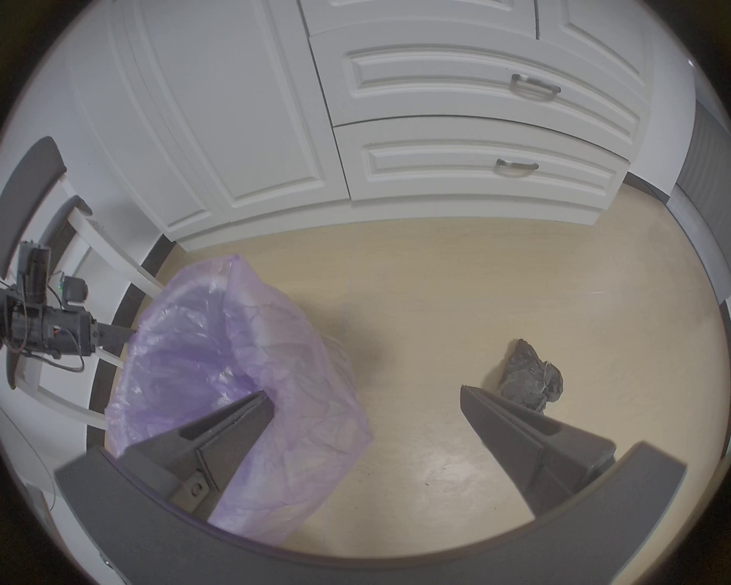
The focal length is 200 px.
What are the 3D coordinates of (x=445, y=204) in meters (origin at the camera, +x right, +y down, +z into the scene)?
(0.208, -0.229, 0.463)

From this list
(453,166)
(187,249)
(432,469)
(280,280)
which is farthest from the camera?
(187,249)

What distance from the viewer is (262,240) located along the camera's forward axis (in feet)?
1.95

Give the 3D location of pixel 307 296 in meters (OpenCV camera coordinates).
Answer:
(-0.131, 0.008, 0.438)

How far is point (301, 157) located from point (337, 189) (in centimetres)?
11.5

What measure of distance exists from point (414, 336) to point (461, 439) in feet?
0.62

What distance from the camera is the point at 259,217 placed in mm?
538

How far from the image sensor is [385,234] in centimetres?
50.4

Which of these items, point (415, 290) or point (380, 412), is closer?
point (380, 412)

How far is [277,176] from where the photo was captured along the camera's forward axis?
41.7 centimetres

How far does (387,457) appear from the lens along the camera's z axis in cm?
24.7

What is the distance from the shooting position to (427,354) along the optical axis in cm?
32.6

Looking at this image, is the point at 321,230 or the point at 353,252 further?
the point at 321,230

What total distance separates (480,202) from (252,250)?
683mm

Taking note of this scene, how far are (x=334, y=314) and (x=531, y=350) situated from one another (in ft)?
1.22

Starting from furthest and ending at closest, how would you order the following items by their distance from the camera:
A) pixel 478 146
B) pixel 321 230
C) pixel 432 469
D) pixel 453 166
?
pixel 321 230 → pixel 453 166 → pixel 478 146 → pixel 432 469

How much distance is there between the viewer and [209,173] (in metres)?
0.39

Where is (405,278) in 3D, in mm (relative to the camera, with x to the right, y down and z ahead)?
(87, -32, 419)

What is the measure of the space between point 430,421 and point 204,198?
2.572 ft

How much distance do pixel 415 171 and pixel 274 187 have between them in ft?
1.15

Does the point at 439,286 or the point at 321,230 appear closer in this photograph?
the point at 439,286

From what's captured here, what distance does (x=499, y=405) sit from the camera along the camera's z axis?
6.5cm

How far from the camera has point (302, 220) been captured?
55.1cm
